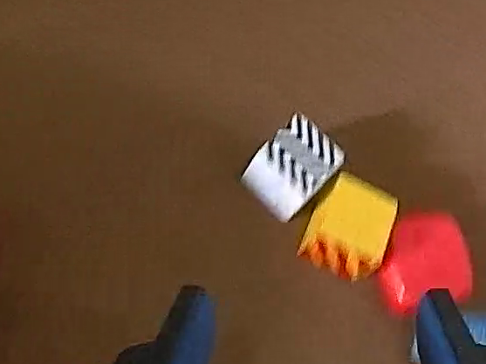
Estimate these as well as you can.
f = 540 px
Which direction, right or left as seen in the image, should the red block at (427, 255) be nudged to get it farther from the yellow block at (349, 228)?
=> Right
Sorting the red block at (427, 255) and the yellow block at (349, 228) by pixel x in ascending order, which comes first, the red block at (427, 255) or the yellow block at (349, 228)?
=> The yellow block
